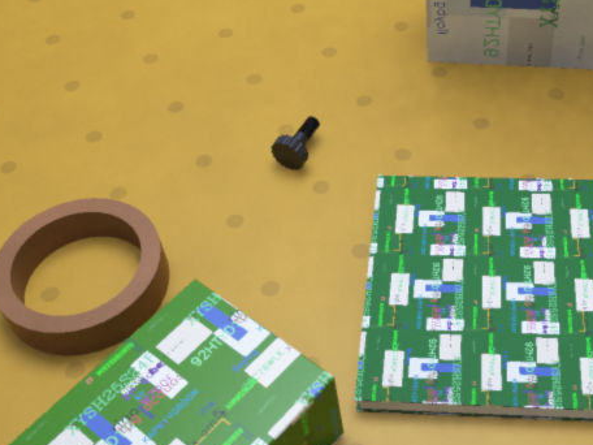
Operator: Work out how far the bolt at pixel <294, 147> is from the camera's viewpoint. No need to be exact. Reply in plain English.
Robot: It's 0.61 m away.
Operator: How far back from the lens is the book at pixel <580, 303>? No need to be exact. Reply in plain English.
Robot: Looks like 0.52 m.
Operator: Does pixel <466, 433> lie farther from the camera than pixel <559, 37>?
Robot: No
Operator: How far away does pixel <215, 4> sit from the point where this was shot? No need to be exact. Reply in plain English.
Robot: The camera is 0.75 m from pixel <215, 4>.
Operator: Need to know the nearer one: pixel <210, 143> or pixel <475, 264>. Reply in plain English.
Robot: Pixel <475, 264>, by the look of it.
